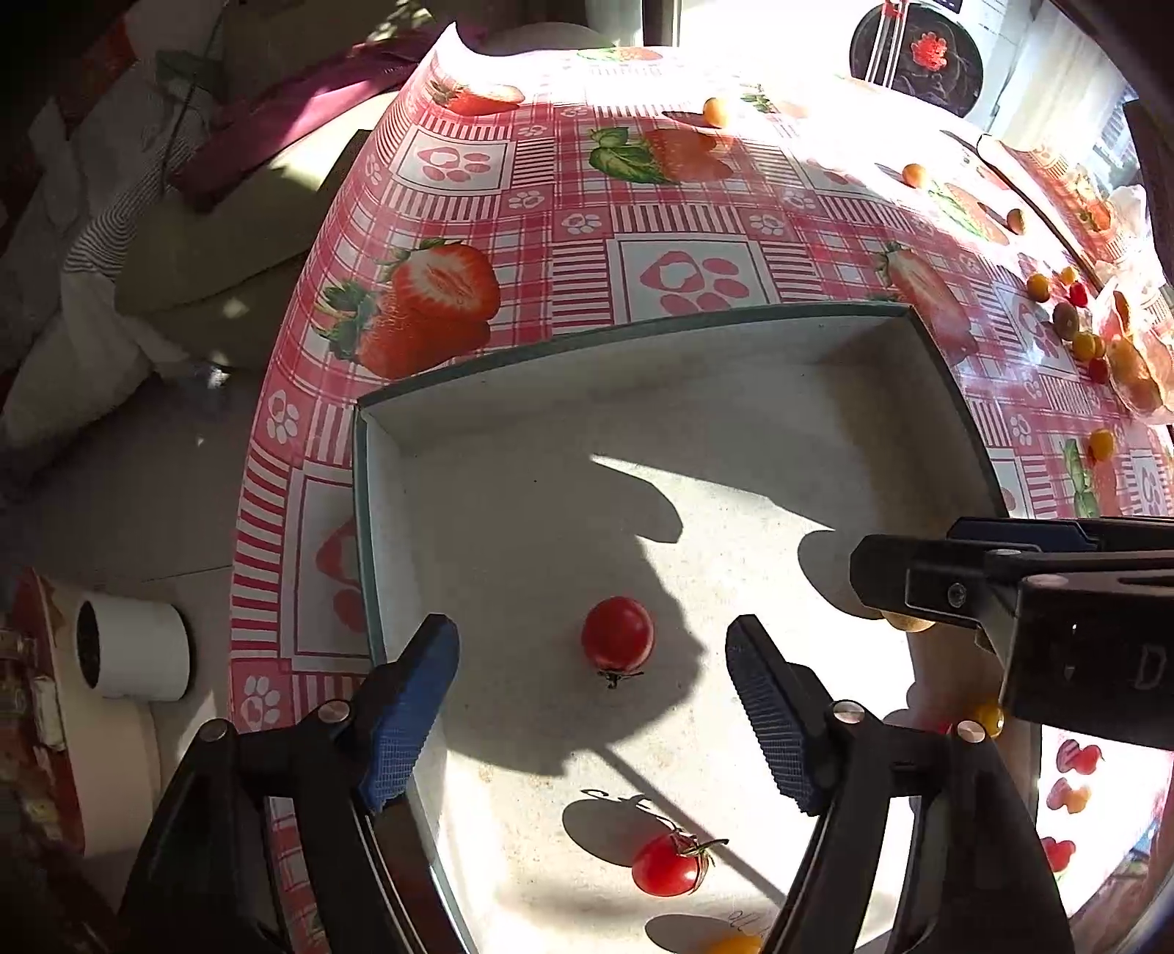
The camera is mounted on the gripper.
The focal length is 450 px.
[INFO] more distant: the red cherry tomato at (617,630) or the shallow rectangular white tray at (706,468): the shallow rectangular white tray
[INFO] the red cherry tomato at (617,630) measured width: 2.1 cm
